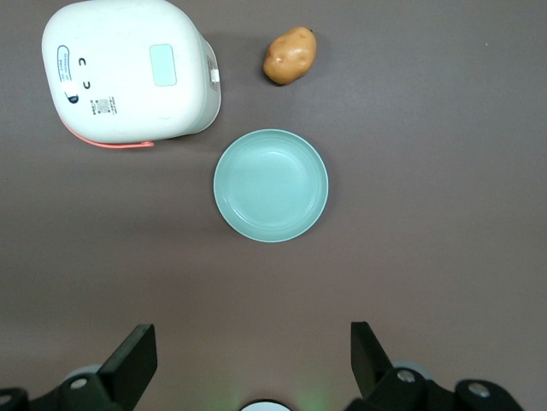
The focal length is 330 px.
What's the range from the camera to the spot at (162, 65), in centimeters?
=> About 37 cm from the camera.
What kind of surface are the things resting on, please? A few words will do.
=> A plain, grey-brown flat surface
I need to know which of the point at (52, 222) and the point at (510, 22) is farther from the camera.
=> The point at (52, 222) is more distant.
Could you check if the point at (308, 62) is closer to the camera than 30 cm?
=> Nope
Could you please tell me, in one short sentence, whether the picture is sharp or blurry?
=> The picture is fairly sharp, with objects showing clear edges.
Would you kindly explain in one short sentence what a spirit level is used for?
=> A spirit level is used to check whether a surface is perfectly horizontal or vertical.
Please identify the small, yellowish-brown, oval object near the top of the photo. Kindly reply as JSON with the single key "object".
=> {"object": "potato"}
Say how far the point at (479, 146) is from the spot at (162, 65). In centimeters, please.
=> Around 52 cm.
